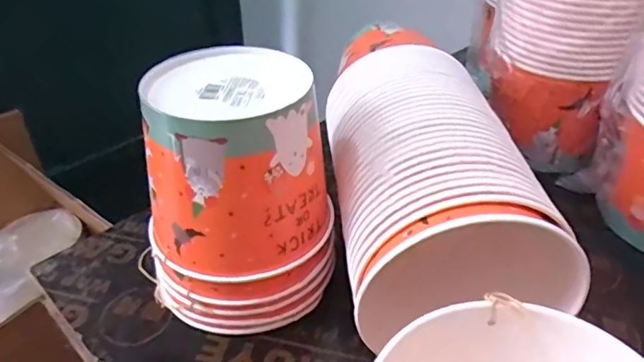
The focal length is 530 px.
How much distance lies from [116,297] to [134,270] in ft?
0.106

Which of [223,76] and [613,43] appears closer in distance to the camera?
[223,76]

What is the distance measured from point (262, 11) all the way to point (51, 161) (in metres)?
0.677

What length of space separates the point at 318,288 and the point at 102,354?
0.194m

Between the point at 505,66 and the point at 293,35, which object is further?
the point at 293,35

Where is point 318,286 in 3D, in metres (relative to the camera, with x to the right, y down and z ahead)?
(-0.004, 0.095, 0.475)

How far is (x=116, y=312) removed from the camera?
48.9 cm

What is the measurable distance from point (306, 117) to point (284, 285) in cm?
14.6

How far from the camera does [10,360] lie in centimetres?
61.8

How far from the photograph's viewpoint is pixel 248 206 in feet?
1.285

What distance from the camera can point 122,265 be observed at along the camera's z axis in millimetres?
528

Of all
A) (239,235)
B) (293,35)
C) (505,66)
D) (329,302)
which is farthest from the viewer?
(293,35)

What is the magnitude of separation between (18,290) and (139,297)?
311 mm

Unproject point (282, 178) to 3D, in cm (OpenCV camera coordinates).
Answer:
(-3.0, -0.2, 39.4)

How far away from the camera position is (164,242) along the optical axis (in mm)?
432

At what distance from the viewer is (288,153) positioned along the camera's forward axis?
38.7 cm

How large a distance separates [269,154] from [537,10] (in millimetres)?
346

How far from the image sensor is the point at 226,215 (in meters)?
0.393

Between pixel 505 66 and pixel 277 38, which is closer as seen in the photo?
pixel 505 66

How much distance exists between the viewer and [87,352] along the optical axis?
0.458 metres

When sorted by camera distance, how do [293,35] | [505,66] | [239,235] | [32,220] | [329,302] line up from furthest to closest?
[293,35] > [32,220] > [505,66] > [329,302] > [239,235]

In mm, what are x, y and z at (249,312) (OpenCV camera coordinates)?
(-62, 112, 451)

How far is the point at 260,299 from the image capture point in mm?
444
